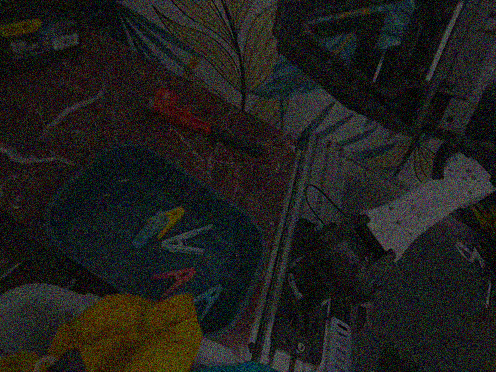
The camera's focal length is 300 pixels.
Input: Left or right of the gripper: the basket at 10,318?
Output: left
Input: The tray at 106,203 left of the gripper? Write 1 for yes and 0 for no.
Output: 1
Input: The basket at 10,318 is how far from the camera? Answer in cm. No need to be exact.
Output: 24
